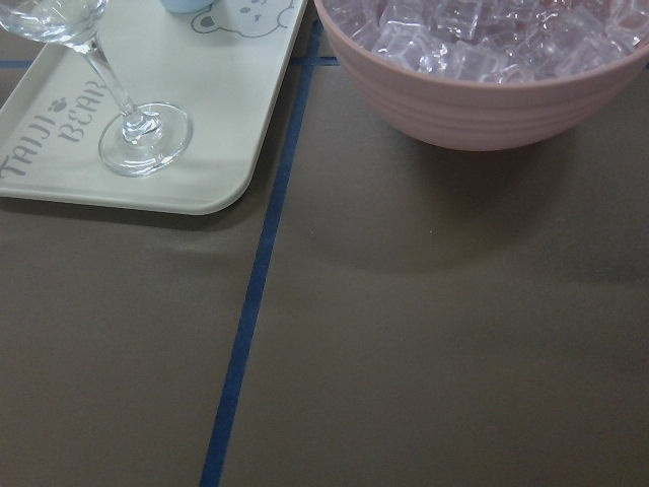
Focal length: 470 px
What's the distance from my viewpoint to the spot at (606, 339)? Tell me briefly.
Estimated at 24 centimetres.
How far is the spot at (606, 339) located from the spot at (5, 179)? Tell me briefly.
I'd say 41 centimetres.
I'd like the distance from the camera to the spot at (495, 261). Tell me briefly.
Looks like 27 centimetres.
Figure out whether the spot at (5, 179) or the spot at (533, 363) is nearer the camera. Tell me briefly.
The spot at (533, 363) is closer to the camera.
At what distance from the camera does the spot at (443, 184) appear? Tell me briefly.
It's about 30 centimetres away.
Depth estimate for the spot at (228, 96), please. Tell me briefly.
37 centimetres or so.
Estimate how far the spot at (443, 184) lies from the spot at (533, 363) in the physical scene. Tell me briefly.
Roughly 12 centimetres.
I need to know: is the spot at (244, 150) over 20 centimetres from the camera? Answer yes or no.
Yes
